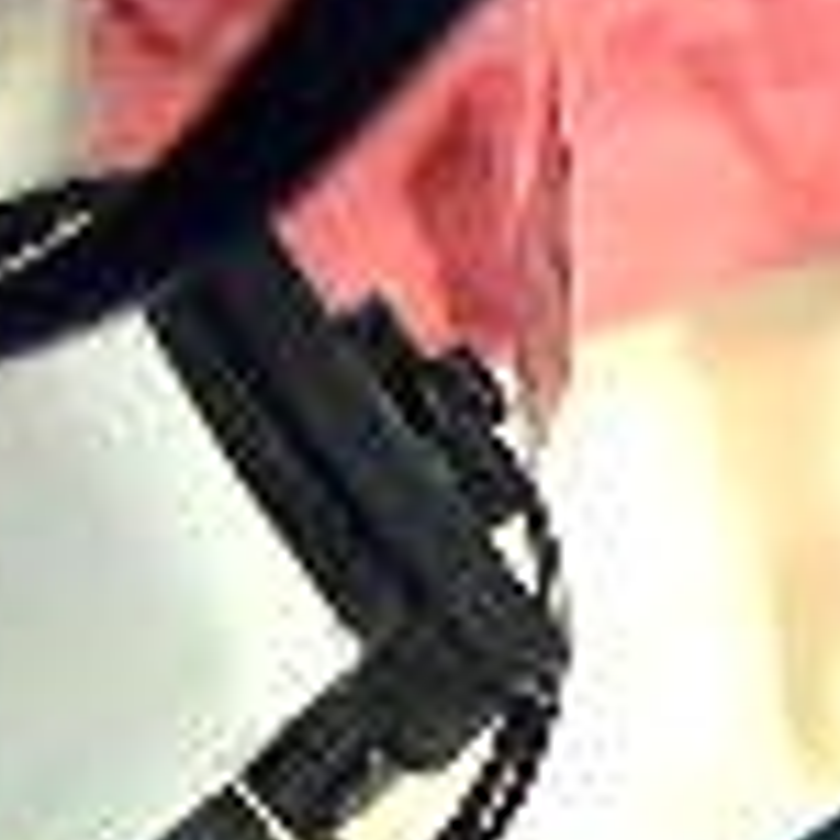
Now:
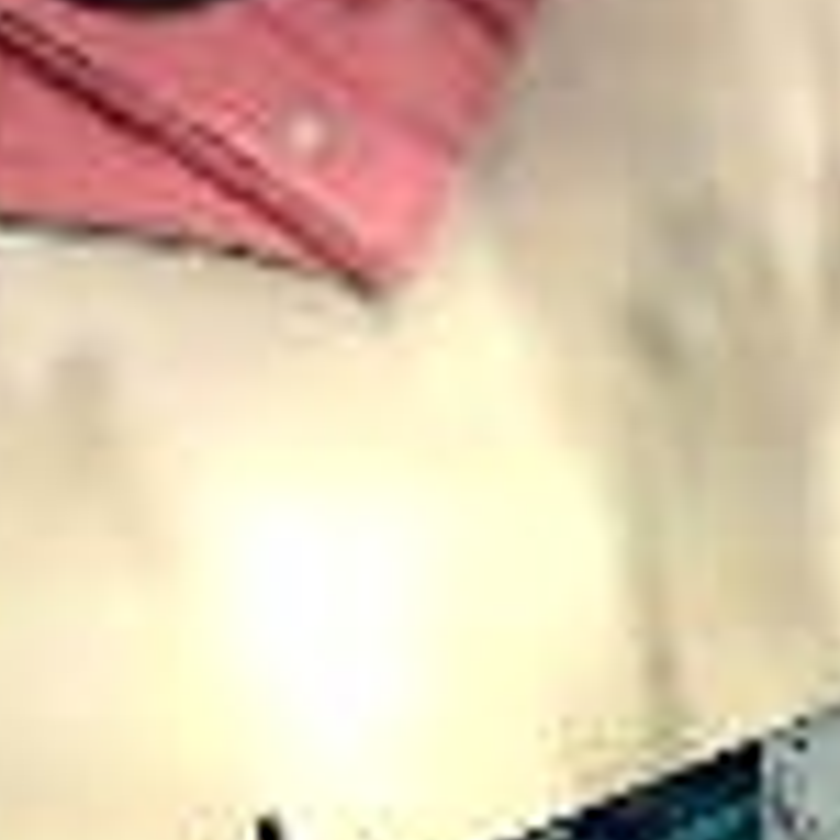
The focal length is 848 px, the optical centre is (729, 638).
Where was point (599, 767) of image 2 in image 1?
out of view
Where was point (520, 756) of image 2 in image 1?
[789, 798]
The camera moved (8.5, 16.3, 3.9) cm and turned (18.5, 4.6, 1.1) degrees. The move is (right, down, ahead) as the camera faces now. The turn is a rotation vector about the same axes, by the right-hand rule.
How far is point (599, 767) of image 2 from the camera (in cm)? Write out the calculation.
Same point in image 1: out of view, so can't triangulate
Depth ≈ 36.5 cm
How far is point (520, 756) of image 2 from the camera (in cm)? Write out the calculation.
Same point in image 1: (789, 798)
Lens distortion: small
Corrected for the turn = (789, 798) rotated by (-18.5, -4.6, -1.1) degrees = (730, 1110)
Shift in y = 1110 − 756 = 354 px
Pixels from centre = 1110 − 638 = 472 px
Depth = (focal length × move down − pixels from centre × move ahead) ÷ shift = (848 × 16.3 − 472 × 3.9) ÷ 354 = (13822.4 − 1840.8) ÷ 354 = 11981.6 ÷ 354 = 33.8 cm
